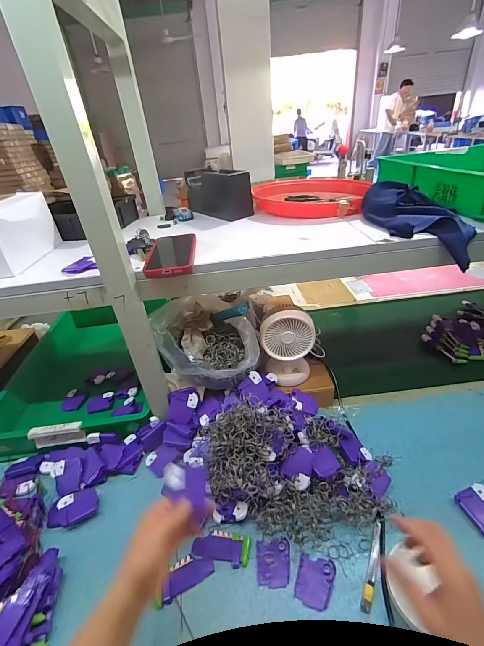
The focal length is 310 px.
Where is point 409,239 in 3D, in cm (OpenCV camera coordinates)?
(28.7, -14.2, 53.0)

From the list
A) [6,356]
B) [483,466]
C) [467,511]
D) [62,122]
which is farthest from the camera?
[6,356]

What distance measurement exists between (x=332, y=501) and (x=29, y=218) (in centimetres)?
75.0

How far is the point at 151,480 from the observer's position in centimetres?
59.3

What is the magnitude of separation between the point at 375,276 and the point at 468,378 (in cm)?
56.1

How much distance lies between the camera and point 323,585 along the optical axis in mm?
442

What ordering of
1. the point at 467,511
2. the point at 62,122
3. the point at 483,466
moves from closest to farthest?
1. the point at 62,122
2. the point at 467,511
3. the point at 483,466

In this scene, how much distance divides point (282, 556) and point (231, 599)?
0.301 feet

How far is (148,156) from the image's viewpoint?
0.780 meters

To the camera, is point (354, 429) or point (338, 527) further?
point (354, 429)

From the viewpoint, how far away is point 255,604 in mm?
434

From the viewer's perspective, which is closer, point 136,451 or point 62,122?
point 62,122

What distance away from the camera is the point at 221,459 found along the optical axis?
0.519 m

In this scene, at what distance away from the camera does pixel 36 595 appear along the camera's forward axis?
430mm

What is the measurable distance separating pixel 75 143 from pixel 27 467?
1.991 ft

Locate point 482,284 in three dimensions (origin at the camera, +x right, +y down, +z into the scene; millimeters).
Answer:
(873, -140, 1127)

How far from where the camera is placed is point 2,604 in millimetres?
417

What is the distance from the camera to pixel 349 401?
0.740m

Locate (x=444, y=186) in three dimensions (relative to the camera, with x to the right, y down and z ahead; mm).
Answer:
(421, -284, 644)

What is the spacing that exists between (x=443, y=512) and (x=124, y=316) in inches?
23.98

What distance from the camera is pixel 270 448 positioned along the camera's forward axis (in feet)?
1.783

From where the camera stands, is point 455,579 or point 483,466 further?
point 483,466

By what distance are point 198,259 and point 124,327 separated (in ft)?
0.561
